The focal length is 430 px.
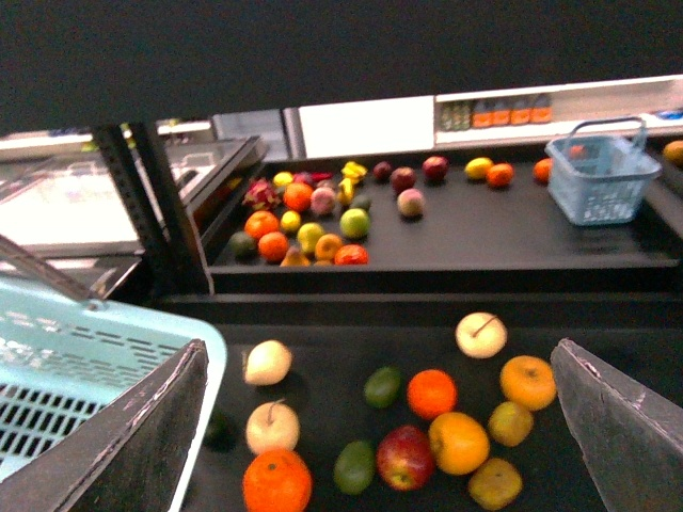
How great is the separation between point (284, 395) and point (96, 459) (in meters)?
0.764

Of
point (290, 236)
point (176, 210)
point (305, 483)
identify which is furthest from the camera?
point (290, 236)

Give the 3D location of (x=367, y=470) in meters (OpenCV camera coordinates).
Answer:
(0.038, 0.307, 0.618)

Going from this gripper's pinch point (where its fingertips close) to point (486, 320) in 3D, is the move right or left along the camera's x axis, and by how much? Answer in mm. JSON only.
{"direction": "right", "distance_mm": 268}

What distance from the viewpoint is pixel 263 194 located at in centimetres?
156.3

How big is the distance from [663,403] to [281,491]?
0.580 meters

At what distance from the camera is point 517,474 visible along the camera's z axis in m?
0.598

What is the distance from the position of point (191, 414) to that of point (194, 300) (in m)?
0.933

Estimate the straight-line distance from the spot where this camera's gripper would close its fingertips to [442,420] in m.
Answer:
0.603

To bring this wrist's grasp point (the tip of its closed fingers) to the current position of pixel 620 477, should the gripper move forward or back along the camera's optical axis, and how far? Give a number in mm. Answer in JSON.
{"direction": "back", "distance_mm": 19}

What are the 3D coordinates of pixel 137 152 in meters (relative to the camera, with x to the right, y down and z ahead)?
(-0.391, -0.209, 0.807)

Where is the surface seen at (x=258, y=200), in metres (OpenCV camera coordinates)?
(-0.303, -0.223, 1.556)

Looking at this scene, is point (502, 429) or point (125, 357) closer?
point (125, 357)

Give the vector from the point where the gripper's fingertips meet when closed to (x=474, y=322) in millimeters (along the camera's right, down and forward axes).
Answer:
(246, 96, 713)

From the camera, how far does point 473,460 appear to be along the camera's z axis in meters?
0.606

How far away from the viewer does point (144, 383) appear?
81mm

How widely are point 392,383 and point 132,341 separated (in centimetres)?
46.1

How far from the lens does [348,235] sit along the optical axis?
1.357 metres

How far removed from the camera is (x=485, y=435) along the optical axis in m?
0.630

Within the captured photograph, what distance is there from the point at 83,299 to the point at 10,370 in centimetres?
25.4

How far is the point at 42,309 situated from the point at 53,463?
41.3 centimetres

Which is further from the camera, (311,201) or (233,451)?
(311,201)

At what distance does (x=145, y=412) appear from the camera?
2.92 inches

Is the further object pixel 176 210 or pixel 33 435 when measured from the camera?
pixel 176 210

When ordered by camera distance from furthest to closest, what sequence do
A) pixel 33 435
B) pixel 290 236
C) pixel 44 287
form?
1. pixel 290 236
2. pixel 33 435
3. pixel 44 287

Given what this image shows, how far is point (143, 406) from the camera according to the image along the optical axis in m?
0.075

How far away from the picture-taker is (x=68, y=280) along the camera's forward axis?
0.365m
